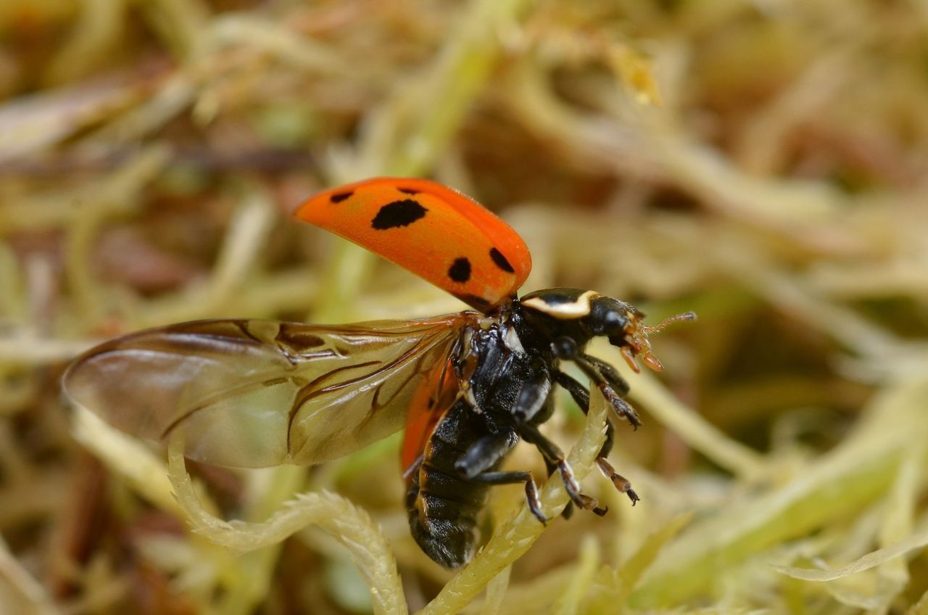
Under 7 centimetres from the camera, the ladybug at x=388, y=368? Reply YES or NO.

YES

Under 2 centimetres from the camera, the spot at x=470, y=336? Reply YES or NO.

NO

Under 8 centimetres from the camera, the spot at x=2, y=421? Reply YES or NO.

YES

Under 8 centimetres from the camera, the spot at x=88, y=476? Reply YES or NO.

YES

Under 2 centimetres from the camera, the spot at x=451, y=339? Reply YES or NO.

NO

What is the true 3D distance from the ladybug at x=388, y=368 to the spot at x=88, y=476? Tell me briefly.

Taking depth into account, the ladybug at x=388, y=368 and the spot at x=88, y=476 are 1.4 centimetres apart.

